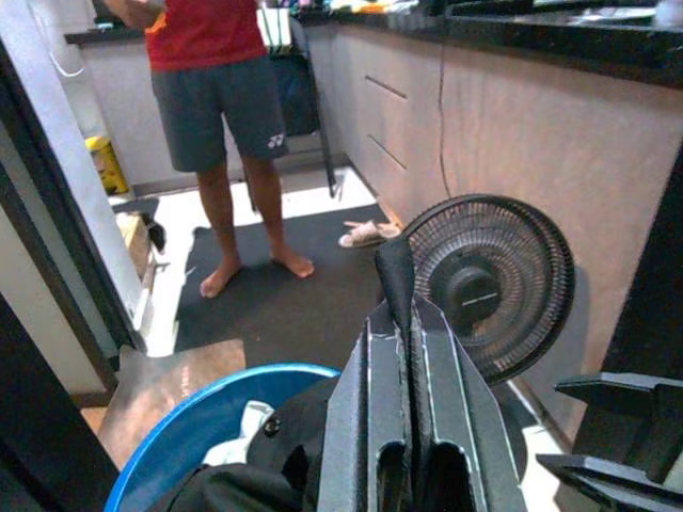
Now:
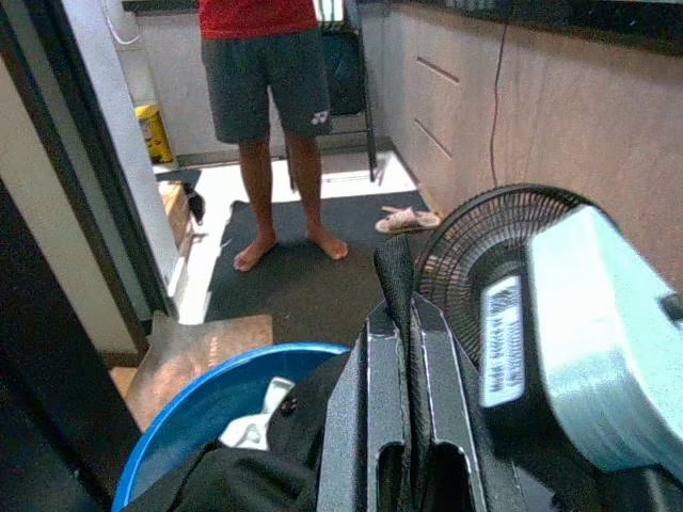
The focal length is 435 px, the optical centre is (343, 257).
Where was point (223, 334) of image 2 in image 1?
[194, 363]
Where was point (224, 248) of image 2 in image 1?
[189, 275]
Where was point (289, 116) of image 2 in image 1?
[245, 141]
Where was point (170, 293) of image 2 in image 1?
[136, 327]
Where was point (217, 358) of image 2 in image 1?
[190, 388]
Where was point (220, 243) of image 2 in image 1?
[184, 271]
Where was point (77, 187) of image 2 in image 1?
[31, 227]
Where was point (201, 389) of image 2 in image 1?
[176, 421]
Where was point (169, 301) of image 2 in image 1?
[135, 334]
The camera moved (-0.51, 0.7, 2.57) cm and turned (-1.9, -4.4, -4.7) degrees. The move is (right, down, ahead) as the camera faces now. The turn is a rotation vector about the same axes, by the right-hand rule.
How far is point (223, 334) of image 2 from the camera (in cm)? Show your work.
Match in image 1: (194, 363)
Lens distortion: small
Corrected for the turn = (194, 363) rotated by (1.9, 4.4, 4.7) degrees = (224, 335)
Disparity in x = 224 - 223 = 1 px, too small to triangulate
Estimated depth ≈ 120.9 cm
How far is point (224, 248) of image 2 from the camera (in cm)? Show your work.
Match in image 1: (189, 275)
Lens distortion: small
Corrected for the turn = (189, 275) rotated by (1.9, 4.4, 4.7) degrees = (225, 249)
Disparity in x = 225 - 224 = 1 px, too small to triangulate
Estimated depth ≈ 157.0 cm
